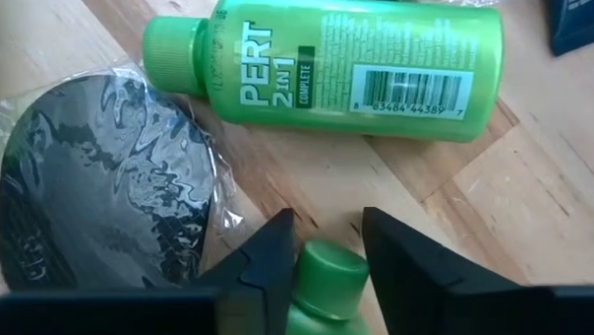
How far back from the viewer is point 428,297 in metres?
0.063

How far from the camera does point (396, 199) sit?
0.366ft

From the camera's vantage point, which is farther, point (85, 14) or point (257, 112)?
point (85, 14)

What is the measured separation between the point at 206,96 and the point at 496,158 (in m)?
0.099

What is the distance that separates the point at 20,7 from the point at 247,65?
0.097 m

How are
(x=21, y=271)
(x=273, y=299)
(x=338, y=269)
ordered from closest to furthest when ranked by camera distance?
(x=273, y=299) < (x=338, y=269) < (x=21, y=271)

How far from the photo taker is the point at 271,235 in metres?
0.081

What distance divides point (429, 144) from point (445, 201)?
0.068ft

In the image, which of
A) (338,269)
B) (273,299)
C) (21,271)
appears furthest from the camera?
(21,271)

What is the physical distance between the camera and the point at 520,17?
0.104m

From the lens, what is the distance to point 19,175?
11.3cm

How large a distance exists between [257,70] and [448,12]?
0.056 metres

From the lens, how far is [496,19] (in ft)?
0.280

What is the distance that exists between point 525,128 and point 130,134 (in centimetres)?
13.5

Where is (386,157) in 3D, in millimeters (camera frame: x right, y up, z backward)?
(31, 4, -111)

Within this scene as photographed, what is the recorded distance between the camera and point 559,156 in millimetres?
106

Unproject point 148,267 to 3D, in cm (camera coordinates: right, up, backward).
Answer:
(-5.2, -3.5, -11.2)

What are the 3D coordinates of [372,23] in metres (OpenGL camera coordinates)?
(0.020, 0.039, -0.085)

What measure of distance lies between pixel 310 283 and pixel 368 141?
2.00 inches

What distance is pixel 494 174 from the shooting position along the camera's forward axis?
108 millimetres

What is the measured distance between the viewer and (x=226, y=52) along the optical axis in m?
0.088
